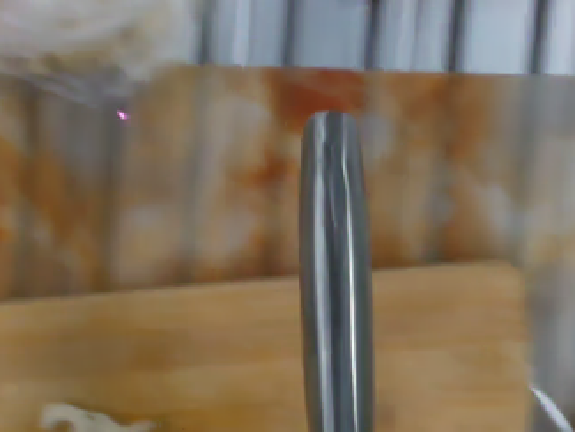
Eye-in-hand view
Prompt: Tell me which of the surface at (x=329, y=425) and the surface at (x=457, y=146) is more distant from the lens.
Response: The surface at (x=457, y=146).

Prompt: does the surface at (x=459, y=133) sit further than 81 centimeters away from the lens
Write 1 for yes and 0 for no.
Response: 0

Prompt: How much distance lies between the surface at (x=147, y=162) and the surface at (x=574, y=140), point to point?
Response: Approx. 20.8 centimeters.

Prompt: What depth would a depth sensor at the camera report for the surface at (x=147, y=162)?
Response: Approx. 40.0 centimeters.

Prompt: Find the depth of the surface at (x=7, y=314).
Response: Approx. 38.9 centimeters.

